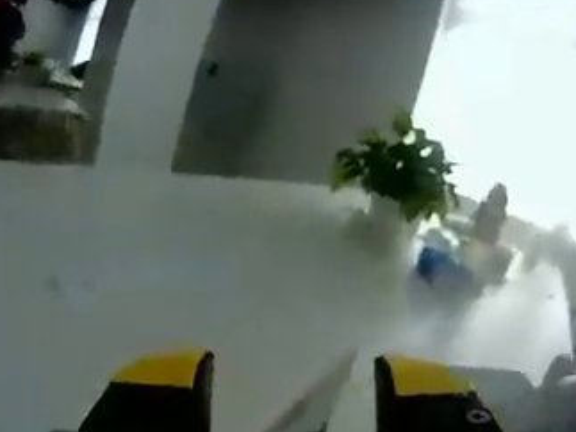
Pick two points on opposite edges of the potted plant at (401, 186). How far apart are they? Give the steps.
Physical size ≈ 30.8 cm
Endpoints: (364, 133), (425, 219)
Size in the image = √((425 - 364)² + (219 - 133)²) = 105 px
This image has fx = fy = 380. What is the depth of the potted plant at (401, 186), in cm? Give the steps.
Distance from the camera = focal length · physical size / size in the image = 380 · 30.8 / 105 = 111.5 cm
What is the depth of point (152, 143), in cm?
267.9
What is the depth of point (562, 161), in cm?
177.5
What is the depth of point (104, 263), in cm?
49.3
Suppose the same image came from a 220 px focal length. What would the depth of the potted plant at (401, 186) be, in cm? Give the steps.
Distance from the camera = focal length · physical size / size in the image = 220 · 30.8 / 105 = 64.5 cm
